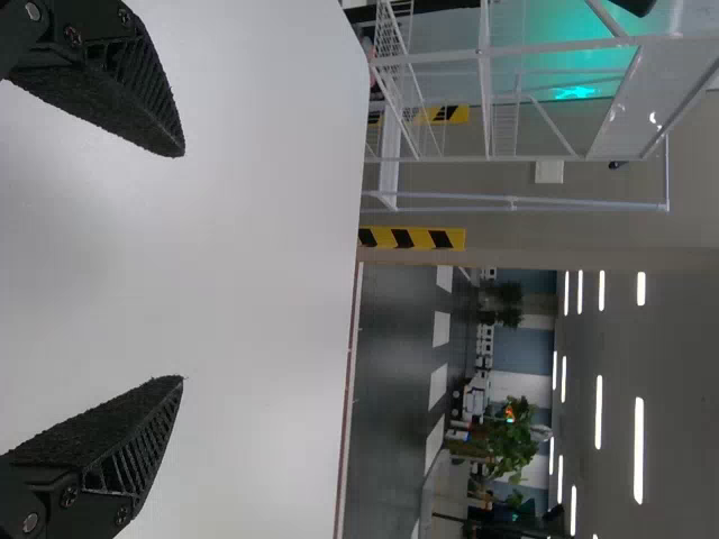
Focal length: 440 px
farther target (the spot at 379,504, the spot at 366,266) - the spot at 379,504
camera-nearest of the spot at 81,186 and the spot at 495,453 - the spot at 81,186
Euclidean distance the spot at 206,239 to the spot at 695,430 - 16.7 feet
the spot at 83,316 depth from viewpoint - 0.7 feet
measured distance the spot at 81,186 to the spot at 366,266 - 10.3 feet
